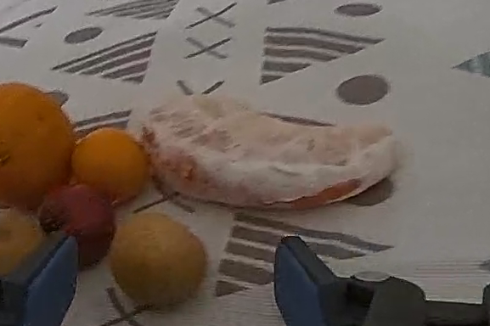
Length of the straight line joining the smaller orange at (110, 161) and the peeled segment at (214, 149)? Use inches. The distance is about 1.3 inches.
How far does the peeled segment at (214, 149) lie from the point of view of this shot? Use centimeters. Estimated at 19.1 centimeters.
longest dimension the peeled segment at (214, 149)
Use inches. Best guess, 3.2 inches.
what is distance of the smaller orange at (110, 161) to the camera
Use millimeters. Approximately 199 millimeters.
